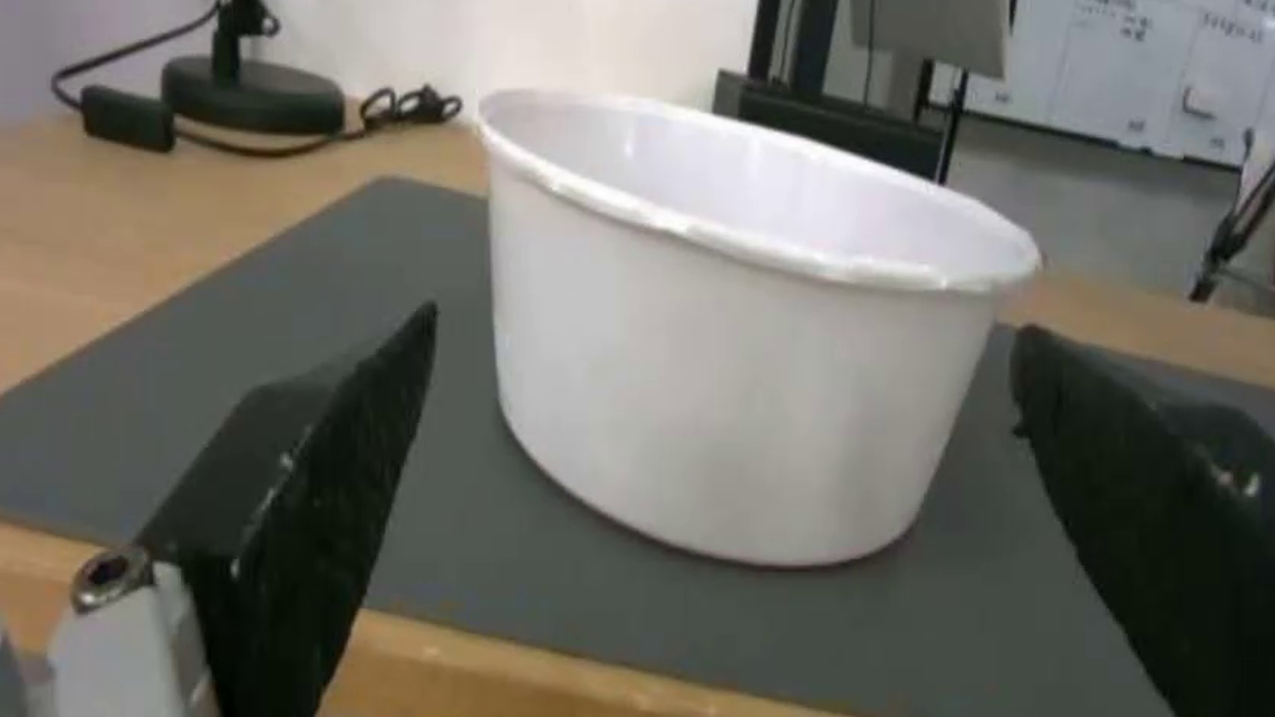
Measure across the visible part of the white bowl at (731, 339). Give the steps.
Real span ≈ 17.6 cm
Edges: (492, 264), (956, 411)
Span in the image = √((956 − 492)² + (411 − 264)²) = 487 px
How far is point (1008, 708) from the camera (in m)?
0.239
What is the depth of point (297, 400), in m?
0.097
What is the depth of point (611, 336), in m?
0.245
